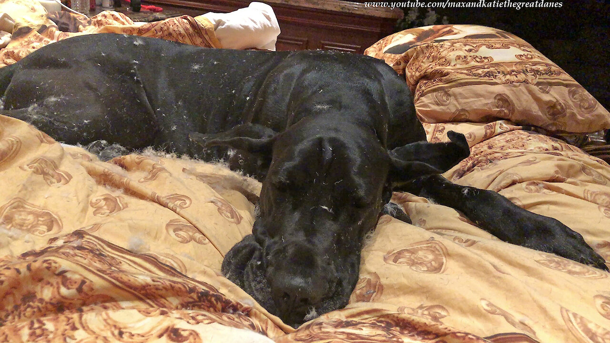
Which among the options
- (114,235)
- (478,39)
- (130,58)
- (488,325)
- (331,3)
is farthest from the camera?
(331,3)

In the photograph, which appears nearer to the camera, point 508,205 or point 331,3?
point 508,205

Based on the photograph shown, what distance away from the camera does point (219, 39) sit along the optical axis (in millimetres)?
2678

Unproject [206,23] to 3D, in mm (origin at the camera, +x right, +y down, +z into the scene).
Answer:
(-611, -917, 2605)

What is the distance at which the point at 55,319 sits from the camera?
61 centimetres

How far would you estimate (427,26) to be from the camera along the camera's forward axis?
293 cm

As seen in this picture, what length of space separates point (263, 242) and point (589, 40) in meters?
2.52

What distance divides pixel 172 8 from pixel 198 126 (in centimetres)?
270

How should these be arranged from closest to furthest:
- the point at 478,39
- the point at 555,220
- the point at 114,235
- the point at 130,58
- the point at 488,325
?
the point at 488,325 → the point at 114,235 → the point at 555,220 → the point at 130,58 → the point at 478,39

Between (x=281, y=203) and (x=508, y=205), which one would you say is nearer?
(x=281, y=203)

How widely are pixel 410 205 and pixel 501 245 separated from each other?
414 mm

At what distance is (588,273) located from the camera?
41.0 inches

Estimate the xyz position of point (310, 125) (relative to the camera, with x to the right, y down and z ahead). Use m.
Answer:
(0.02, -0.14, 1.27)

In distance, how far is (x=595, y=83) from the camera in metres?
2.54

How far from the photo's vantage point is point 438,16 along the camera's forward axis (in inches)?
137

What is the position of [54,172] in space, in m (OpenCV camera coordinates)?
(-0.71, 0.00, 1.20)

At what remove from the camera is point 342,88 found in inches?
57.9

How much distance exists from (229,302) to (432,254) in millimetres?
552

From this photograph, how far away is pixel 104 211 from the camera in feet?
3.70

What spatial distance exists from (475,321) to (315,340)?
347 mm

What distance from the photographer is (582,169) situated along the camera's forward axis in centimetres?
175

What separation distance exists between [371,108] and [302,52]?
23.4 inches

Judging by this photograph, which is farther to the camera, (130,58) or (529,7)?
(529,7)
